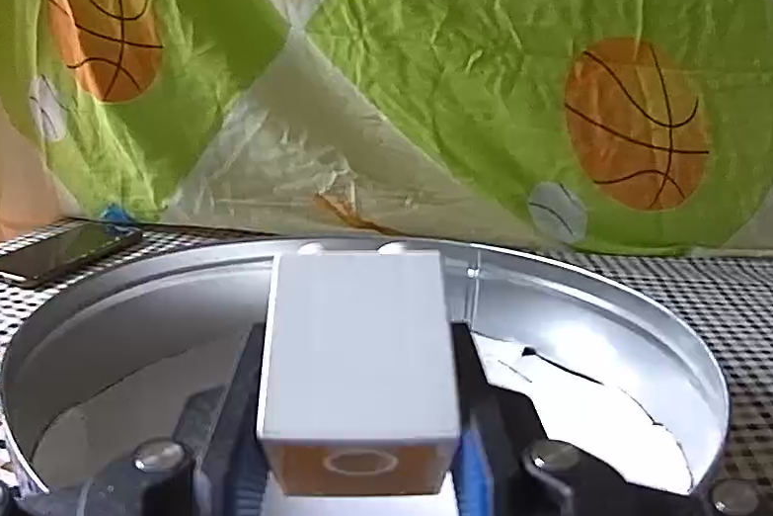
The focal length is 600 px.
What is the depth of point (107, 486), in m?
0.07
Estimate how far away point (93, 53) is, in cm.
53.1
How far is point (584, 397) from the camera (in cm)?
27.0
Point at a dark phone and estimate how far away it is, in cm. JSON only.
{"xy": [76, 246], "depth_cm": 49.1}
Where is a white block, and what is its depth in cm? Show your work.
Pixel: (355, 380)
Edges: (263, 373), (454, 373)
Size in the image = 454 - 263 = 191 px
Physical size: about 3.1 cm
Distance from the camera = focal length * physical size / size in the image = 600 * 3.1 / 191 = 9.7 cm
